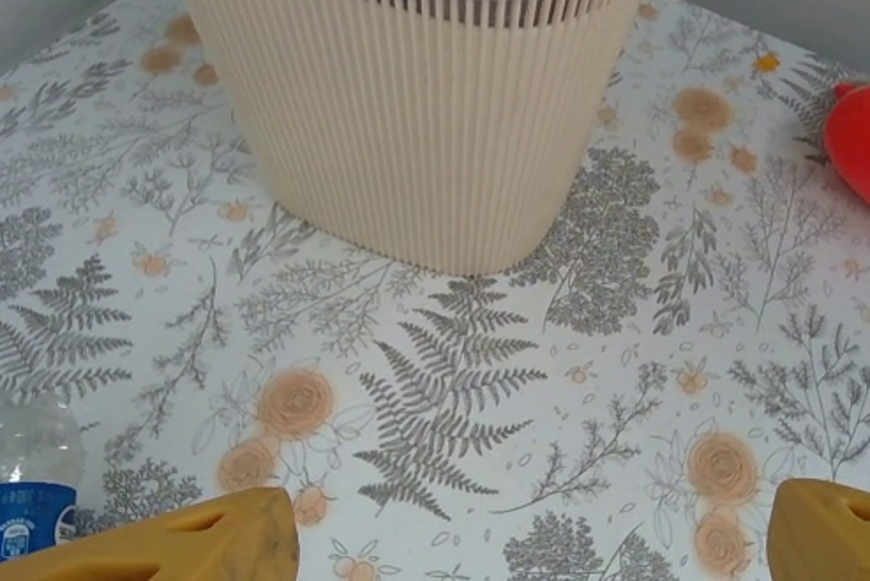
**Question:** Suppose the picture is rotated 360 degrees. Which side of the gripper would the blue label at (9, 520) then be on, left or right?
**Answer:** Left.

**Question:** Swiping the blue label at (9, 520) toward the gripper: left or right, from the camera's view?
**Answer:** Right.

